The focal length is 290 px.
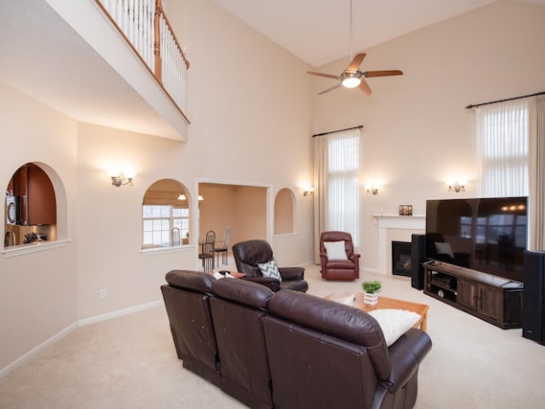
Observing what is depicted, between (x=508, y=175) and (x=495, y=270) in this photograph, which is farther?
(x=508, y=175)

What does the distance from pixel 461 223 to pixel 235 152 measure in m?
4.27

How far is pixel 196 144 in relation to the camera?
535cm

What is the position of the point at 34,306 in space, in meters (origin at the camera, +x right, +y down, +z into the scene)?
(-2.61, 1.13, 3.30)

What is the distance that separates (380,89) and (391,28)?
1.24 metres

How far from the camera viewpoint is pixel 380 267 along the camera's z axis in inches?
265

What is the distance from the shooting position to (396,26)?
6.22m

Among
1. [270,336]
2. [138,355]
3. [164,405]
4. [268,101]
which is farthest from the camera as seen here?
[268,101]

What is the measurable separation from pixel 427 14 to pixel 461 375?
6.41 metres

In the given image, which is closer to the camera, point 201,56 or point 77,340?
point 77,340

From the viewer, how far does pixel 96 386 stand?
104 inches

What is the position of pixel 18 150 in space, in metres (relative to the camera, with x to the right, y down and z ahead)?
(-2.62, -0.55, 3.10)

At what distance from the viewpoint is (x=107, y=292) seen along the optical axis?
14.1ft

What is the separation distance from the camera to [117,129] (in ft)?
14.3

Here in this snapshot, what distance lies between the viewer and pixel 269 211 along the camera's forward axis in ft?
22.4

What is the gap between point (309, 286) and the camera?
576 cm

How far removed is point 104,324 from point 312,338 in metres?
3.58

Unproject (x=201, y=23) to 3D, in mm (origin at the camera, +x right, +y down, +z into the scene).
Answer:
(-1323, -3396, 5538)

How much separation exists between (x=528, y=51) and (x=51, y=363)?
8.15m

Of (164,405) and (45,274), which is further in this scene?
(45,274)

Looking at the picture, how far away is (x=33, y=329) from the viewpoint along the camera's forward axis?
325 cm

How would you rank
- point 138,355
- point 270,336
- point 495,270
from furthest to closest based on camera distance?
point 495,270
point 138,355
point 270,336

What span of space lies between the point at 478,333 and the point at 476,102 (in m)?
4.26
